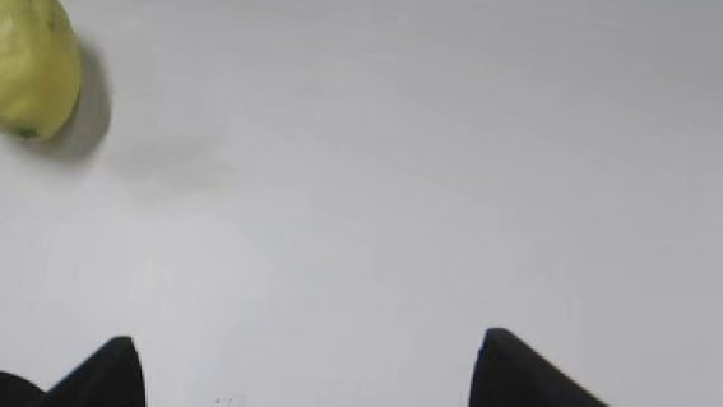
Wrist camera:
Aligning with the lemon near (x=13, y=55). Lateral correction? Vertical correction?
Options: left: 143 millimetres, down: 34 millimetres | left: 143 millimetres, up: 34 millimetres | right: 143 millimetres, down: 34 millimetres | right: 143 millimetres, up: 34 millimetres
left: 143 millimetres, up: 34 millimetres

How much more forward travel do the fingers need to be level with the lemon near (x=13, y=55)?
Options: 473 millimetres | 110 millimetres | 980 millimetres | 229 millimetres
229 millimetres

